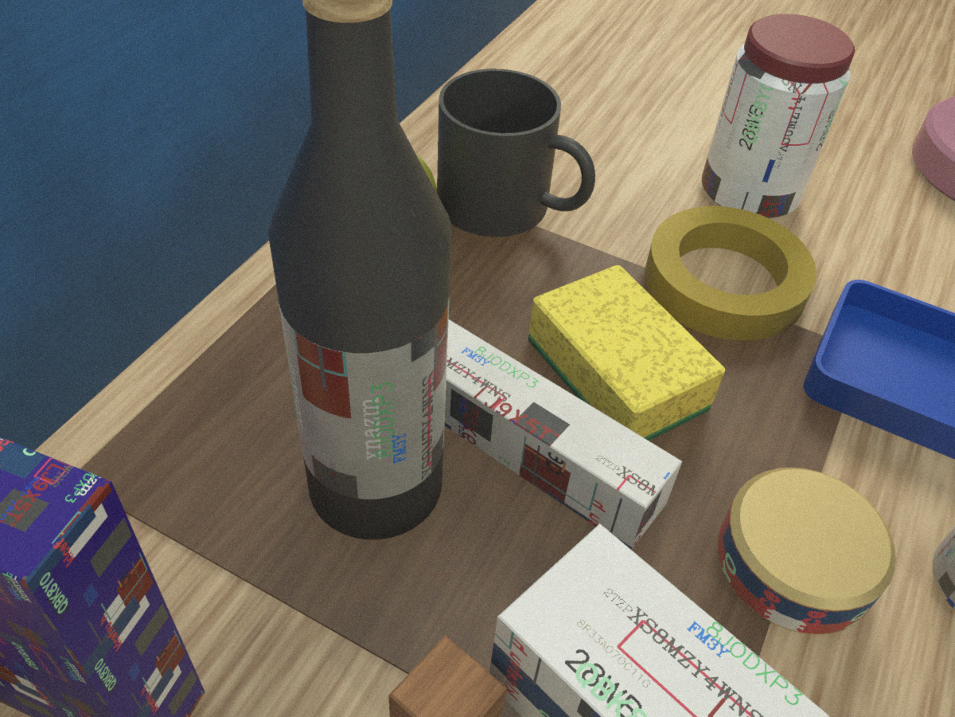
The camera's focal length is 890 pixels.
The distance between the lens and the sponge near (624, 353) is 53.3 cm.
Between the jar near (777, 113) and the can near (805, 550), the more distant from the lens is the jar.
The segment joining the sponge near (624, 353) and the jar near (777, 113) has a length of 22.5 cm.
